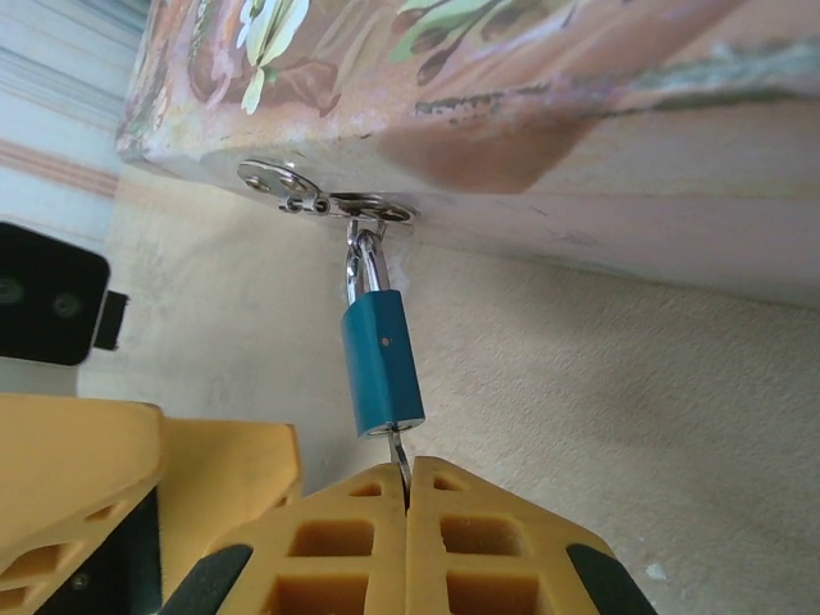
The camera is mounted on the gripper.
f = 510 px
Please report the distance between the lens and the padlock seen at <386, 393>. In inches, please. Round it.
The z-distance from the camera to the padlock seen at <386, 393> is 3 in.
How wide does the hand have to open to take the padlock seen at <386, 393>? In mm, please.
The padlock seen at <386, 393> measures 13 mm across.
